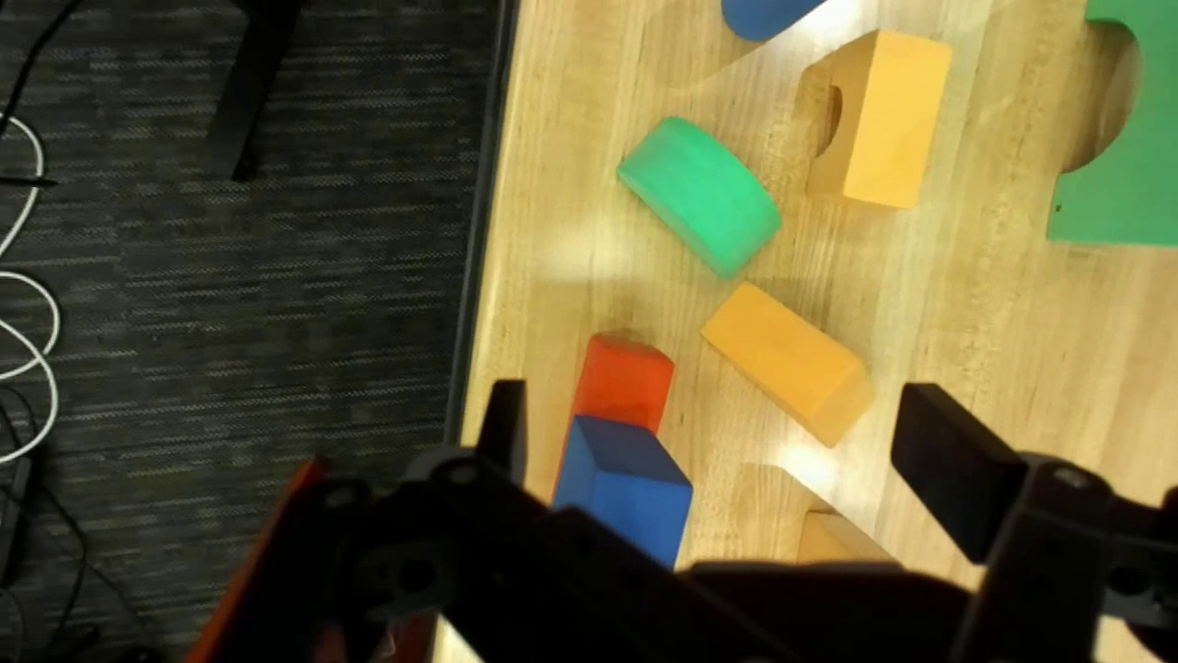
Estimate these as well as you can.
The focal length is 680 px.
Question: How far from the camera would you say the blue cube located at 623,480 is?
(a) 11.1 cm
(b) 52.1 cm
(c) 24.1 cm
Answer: (c)

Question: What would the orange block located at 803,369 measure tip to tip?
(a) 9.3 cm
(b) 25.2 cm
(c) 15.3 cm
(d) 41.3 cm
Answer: (a)

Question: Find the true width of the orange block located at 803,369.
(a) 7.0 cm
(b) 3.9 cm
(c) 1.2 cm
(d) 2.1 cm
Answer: (b)

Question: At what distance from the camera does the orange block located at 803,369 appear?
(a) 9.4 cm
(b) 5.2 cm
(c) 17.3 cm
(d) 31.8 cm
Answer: (d)

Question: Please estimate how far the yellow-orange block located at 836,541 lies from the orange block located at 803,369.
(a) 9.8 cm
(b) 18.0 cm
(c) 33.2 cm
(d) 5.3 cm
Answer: (a)

